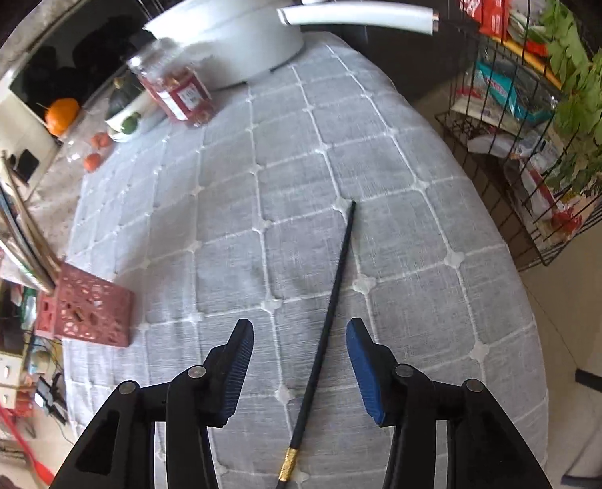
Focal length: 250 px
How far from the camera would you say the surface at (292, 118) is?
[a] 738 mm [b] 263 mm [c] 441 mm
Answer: b
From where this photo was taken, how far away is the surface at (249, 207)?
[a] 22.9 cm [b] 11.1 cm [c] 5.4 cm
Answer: a
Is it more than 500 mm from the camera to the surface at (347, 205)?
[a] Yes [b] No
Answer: b
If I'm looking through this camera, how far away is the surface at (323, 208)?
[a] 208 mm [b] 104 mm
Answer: a
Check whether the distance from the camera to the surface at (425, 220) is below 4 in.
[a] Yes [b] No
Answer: b
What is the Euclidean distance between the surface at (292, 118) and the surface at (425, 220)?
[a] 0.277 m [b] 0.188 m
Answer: b
